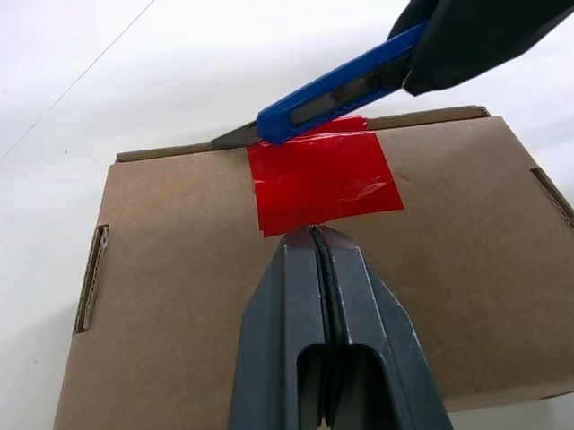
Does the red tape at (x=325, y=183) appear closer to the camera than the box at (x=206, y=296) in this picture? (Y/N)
N

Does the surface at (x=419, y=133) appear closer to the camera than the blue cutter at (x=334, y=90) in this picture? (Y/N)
N

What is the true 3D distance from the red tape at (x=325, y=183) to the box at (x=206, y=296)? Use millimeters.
56

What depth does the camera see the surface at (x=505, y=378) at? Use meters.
0.084

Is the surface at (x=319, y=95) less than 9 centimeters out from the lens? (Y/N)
N

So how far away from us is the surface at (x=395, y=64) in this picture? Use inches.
4.3

